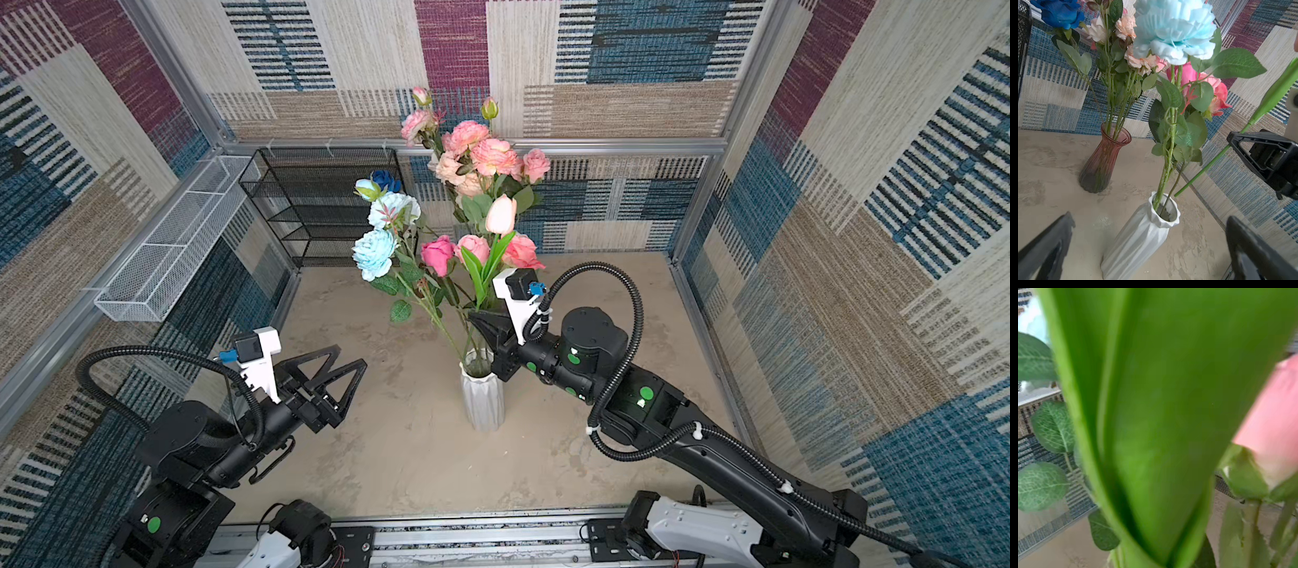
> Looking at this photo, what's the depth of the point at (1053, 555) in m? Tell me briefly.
Around 0.653 m.
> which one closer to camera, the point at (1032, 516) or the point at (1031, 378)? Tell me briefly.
I'd say the point at (1031, 378).
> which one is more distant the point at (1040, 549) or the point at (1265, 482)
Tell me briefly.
Looks like the point at (1040, 549).
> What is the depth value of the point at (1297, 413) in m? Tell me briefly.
0.106 m or so.
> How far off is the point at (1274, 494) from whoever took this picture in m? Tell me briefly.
The camera is 0.117 m from the point at (1274, 494).
